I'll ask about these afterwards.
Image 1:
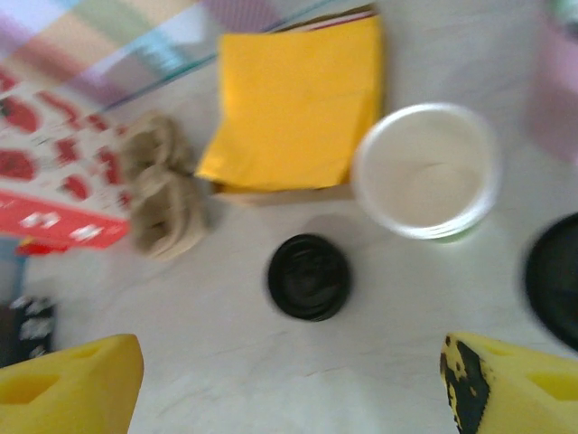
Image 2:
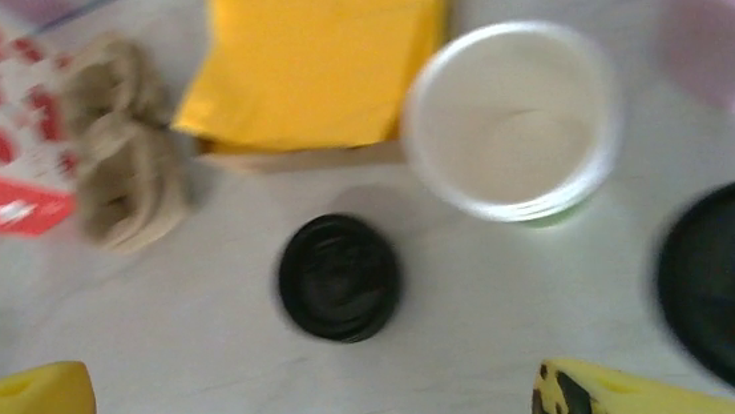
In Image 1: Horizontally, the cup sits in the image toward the right.
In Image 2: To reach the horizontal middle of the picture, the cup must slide left.
